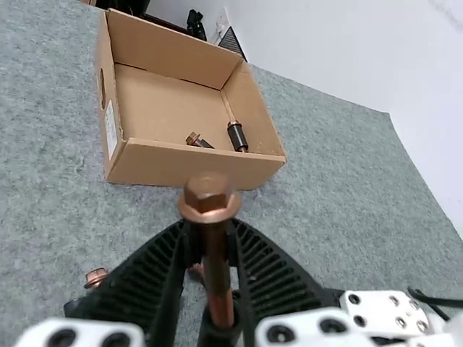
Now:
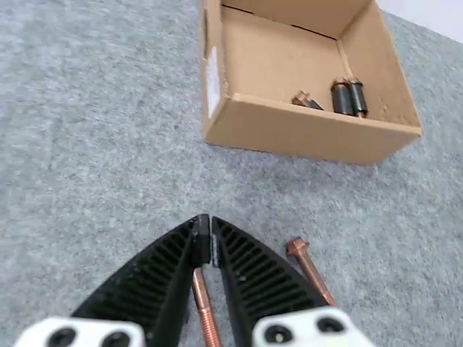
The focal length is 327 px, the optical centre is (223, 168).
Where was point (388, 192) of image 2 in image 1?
[271, 210]
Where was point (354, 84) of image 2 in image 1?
[235, 125]
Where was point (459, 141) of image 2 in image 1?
[322, 165]
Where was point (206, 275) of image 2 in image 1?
hidden
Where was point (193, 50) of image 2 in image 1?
[92, 102]
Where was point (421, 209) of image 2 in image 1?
[297, 221]
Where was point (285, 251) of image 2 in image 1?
[187, 269]
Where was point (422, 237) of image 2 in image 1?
[300, 243]
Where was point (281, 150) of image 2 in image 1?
[178, 183]
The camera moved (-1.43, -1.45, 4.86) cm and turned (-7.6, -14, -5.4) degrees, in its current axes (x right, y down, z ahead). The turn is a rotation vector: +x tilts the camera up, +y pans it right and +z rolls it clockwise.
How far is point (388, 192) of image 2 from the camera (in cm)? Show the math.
Match in image 1: (271, 210)
Lens distortion: small
Corrected for the turn = (271, 210) rotated by (7.6, 14, 5.4) degrees = (354, 176)
Parallax in x = 354 - 388 = -34 px
Pixels from centre = 354 - 223 = 131 px
Depth = (focal length * move right - pixels from centre * move ahead) / parallax = (327 * (-1.43) - 131 * 4.86) / (-34) = (-467.61 - 636.66) / (-34) = -1104.27 / (-34) = 32.5 cm
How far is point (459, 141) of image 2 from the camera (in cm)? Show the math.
Match in image 1: (322, 165)
Lens distortion: small
Corrected for the turn = (322, 165) rotated by (7.6, 14, 5.4) degrees = (422, 133)
Parallax in x = 422 - 459 = -37 px
Pixels from centre = 422 - 223 = 199 px
Depth = (focal length * move right - pixels from centre * move ahead) / parallax = (327 * (-1.43) - 199 * 4.86) / (-37) = (-467.61 - 967.14) / (-37) = -1434.75 / (-37) = 38.8 cm
